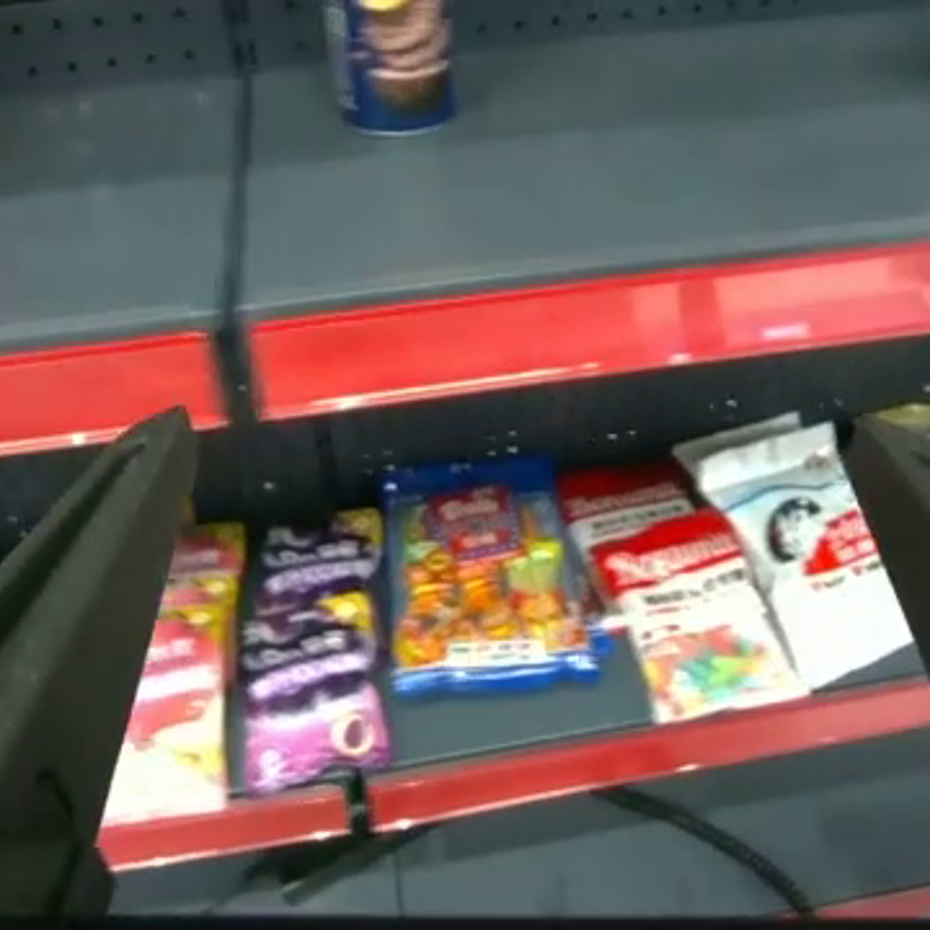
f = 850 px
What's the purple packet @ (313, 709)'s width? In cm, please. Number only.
11.0

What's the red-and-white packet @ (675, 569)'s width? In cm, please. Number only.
10.5

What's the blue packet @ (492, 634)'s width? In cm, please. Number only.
15.3

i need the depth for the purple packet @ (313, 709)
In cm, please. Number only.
64.4

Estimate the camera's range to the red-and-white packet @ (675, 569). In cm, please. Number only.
70.0

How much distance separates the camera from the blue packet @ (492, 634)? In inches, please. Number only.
26.3

